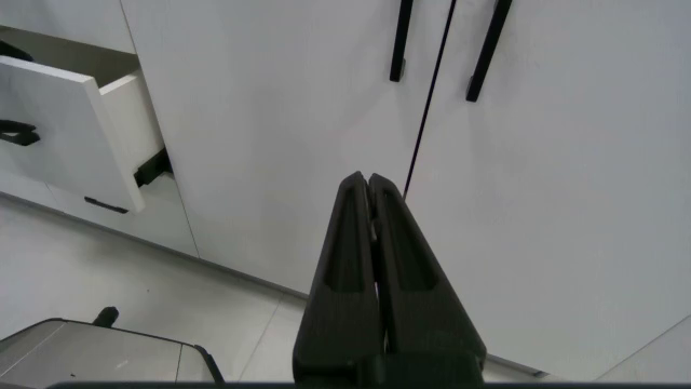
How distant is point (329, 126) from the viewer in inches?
17.71

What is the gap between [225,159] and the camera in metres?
0.548

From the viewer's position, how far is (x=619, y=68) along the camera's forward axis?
31.5 cm

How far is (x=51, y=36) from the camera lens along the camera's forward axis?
508mm

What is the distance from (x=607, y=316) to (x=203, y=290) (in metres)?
0.783

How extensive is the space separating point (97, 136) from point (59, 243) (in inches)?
23.19

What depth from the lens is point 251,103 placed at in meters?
0.465

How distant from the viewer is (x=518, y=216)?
0.451 metres

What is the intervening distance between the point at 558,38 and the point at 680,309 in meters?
0.425

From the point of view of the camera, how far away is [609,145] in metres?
0.360

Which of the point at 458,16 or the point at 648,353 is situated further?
the point at 648,353

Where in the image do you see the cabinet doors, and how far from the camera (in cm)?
(270, 97), 45.0 cm

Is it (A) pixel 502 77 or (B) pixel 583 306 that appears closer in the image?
(A) pixel 502 77

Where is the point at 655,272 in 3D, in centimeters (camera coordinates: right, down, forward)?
(40.1, 9.8, 44.2)

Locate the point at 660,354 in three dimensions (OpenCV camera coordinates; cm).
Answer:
(50.8, 25.3, 55.3)

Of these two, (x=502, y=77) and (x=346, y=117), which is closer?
(x=502, y=77)

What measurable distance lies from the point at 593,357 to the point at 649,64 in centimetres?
50.1

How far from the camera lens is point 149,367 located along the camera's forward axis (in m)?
0.497
